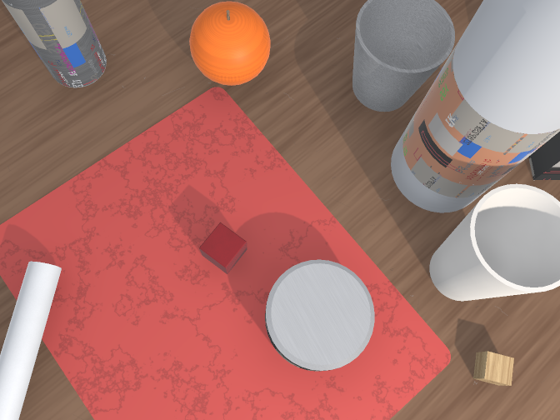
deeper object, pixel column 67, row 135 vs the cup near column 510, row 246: pixel column 67, row 135
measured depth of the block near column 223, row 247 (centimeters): 40.7
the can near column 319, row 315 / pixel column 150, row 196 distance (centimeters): 18.3
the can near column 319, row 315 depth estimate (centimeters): 38.6
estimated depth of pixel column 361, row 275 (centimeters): 43.3
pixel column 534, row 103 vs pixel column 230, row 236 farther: pixel column 230, row 236
